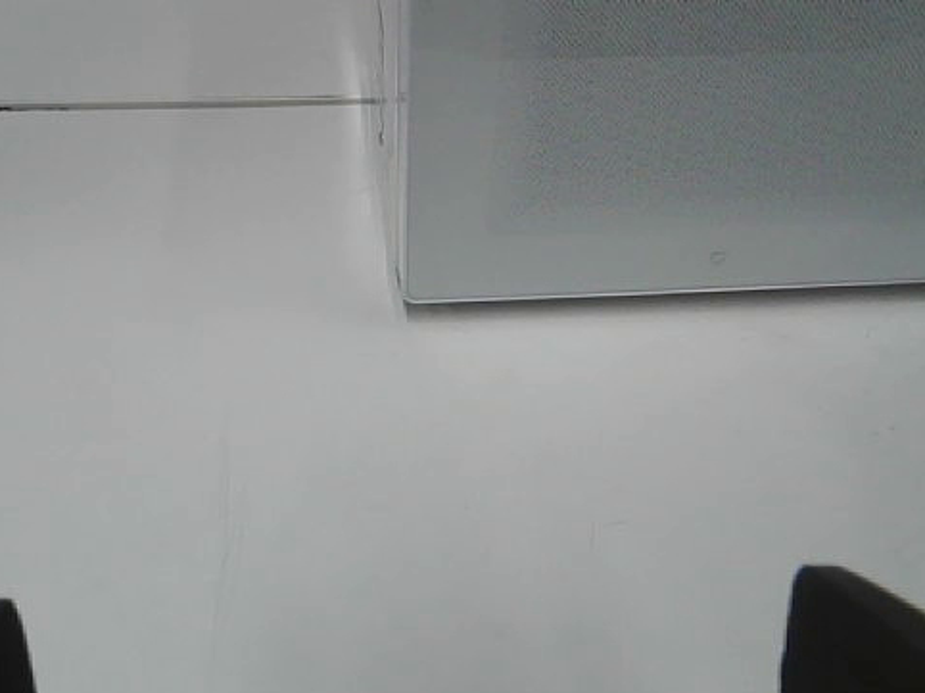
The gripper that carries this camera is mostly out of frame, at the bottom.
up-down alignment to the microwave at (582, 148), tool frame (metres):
up by 0.034
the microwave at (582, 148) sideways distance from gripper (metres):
right by 0.081
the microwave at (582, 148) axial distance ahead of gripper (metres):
0.344
